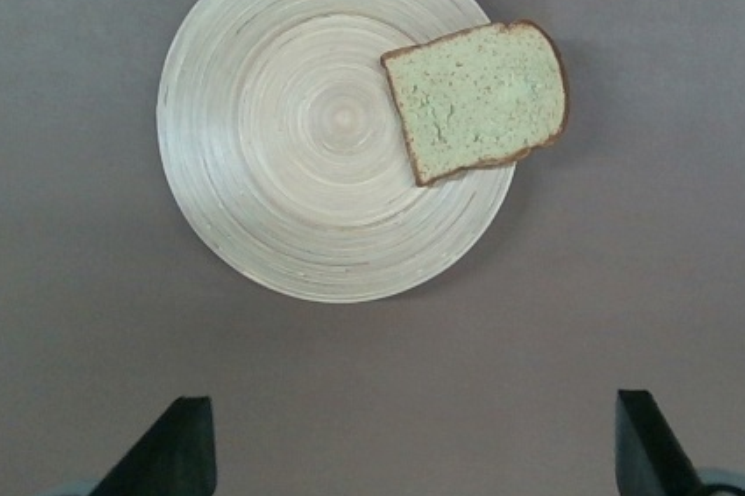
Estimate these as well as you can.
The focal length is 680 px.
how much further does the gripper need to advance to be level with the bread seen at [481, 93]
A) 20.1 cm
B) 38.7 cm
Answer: B
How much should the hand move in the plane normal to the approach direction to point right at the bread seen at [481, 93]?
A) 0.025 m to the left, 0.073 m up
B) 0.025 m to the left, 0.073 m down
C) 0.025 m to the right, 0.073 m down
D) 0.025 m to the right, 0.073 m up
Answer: D
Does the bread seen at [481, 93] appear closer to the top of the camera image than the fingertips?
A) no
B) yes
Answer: B
